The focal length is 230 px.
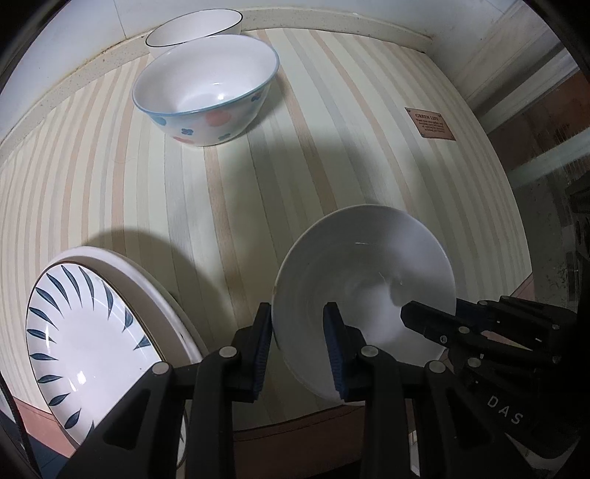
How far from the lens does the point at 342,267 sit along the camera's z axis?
15.1 cm

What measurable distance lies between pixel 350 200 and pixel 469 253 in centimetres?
16.5

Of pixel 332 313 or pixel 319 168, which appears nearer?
pixel 332 313

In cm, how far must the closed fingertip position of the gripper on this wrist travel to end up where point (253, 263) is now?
5.9

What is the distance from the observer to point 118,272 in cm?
11.9

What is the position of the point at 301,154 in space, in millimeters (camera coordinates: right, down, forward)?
(3, -87, 192)

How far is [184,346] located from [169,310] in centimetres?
2.4

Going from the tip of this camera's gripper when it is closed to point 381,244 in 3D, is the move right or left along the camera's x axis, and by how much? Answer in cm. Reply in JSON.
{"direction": "right", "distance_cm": 5.6}

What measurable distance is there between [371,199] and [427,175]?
9.0 cm

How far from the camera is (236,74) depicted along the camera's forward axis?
6.64 inches

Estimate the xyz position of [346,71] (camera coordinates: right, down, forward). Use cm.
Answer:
(6.3, -23.4, 22.3)

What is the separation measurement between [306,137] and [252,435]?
11.03 inches

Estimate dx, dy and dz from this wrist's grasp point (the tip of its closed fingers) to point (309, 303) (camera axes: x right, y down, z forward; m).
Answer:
(0.008, 0.001, 0.015)

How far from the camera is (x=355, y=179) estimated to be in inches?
7.76

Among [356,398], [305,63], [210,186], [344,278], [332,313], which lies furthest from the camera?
[305,63]

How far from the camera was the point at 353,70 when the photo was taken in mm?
226

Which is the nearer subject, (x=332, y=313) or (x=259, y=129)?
(x=332, y=313)

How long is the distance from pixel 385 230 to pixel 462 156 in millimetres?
233

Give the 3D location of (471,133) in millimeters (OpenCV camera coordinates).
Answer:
(286, -193, 253)

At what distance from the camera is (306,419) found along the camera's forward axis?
0.522 feet

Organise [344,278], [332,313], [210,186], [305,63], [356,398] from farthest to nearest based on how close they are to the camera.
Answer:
1. [305,63]
2. [210,186]
3. [344,278]
4. [332,313]
5. [356,398]

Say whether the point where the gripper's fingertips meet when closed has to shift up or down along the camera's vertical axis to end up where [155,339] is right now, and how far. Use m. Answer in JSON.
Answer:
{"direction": "down", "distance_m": 0.020}

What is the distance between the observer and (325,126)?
7.93 inches

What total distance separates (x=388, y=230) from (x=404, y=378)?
0.097 metres

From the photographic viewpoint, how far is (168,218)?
0.165m

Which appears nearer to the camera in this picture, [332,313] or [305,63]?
[332,313]

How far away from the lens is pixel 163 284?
0.515 ft
